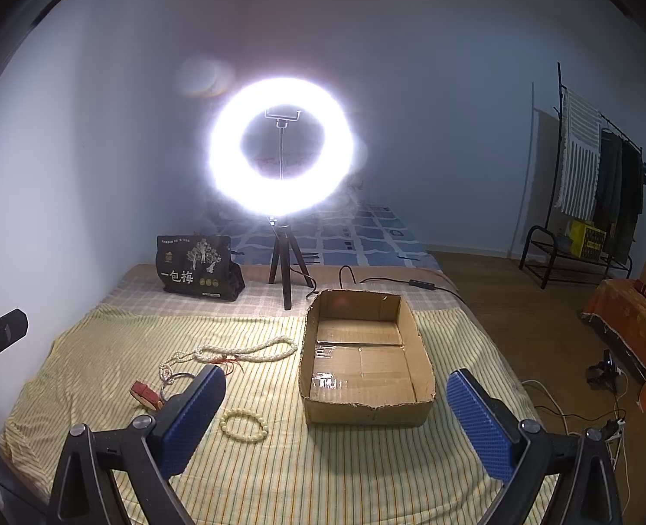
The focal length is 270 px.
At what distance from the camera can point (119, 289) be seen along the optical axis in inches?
24.12

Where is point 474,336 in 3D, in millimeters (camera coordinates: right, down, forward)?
(307, 143, 461)

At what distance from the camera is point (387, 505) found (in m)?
0.193

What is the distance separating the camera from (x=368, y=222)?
1.342 metres

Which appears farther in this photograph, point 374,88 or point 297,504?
point 374,88

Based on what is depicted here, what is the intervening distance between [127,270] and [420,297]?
87.5 centimetres

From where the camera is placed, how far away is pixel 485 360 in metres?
0.397

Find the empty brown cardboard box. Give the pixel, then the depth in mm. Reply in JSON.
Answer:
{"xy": [363, 361], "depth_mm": 415}

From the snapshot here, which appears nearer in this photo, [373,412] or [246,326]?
[373,412]

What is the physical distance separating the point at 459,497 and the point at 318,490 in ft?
0.551

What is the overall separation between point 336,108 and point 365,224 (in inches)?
34.18

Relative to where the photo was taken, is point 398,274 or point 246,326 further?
point 398,274

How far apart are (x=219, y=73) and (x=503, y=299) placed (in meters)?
2.074

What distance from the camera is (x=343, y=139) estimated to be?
1.598ft

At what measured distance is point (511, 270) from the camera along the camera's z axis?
1669 mm

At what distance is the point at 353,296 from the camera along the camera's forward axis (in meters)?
0.510

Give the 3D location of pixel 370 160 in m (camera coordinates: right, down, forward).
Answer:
(0.316, -0.705, 1.716)

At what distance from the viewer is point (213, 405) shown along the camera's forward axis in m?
0.087
